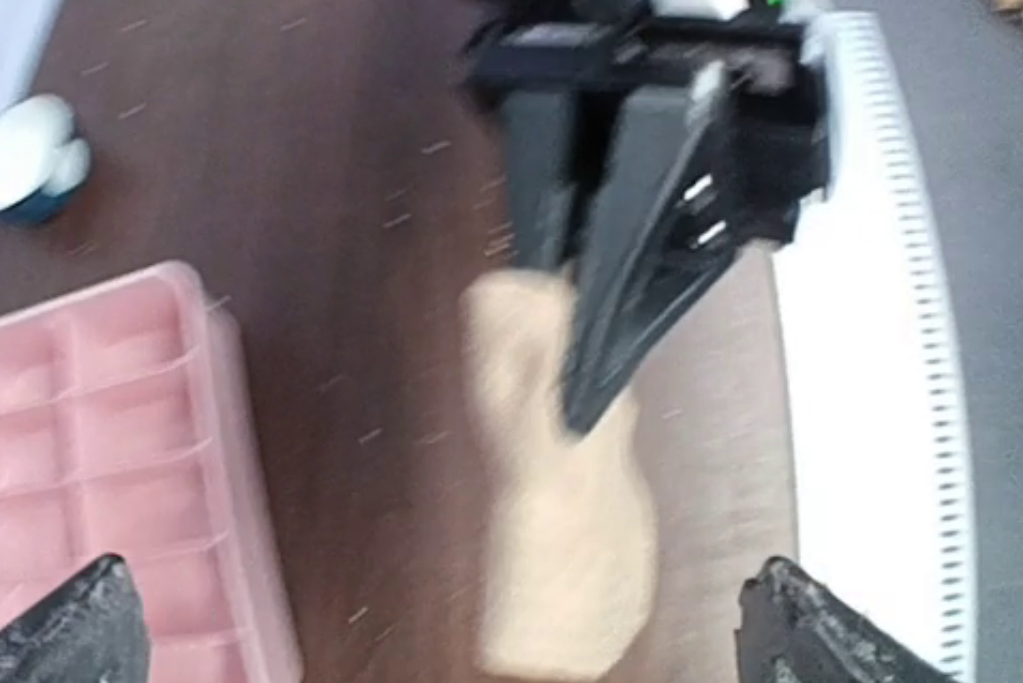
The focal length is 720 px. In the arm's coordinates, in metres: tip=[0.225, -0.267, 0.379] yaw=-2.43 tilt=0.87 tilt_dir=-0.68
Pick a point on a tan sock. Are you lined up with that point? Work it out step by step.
Tan sock: pixel (572, 525)
Spot straight below the gripper: (499, 585)
Offset right in the picture ≈ 0.017 m
Offset up in the picture ≈ 0.013 m
Picture right, in the arm's axes = (cos(yaw), sin(yaw)) = (cos(-2.43), sin(-2.43)) = (-0.757, -0.653)
Picture up, in the arm's axes = (-sin(yaw), cos(yaw)) = (0.653, -0.757)
Move = offset right * picture right + offset up * picture up = 0.017 * (-0.757, -0.653) + 0.013 * (0.653, -0.757) = (-0.004, -0.021) m
New position = tip + move = (0.225, -0.267) + (-0.004, -0.021) = (0.221, -0.288) m
Length of the move = sqrt((-0.004)^2 + (-0.021)^2) = 0.021 m
Lined up (within 0.02 m)? 0.021 >= 0.02, so no
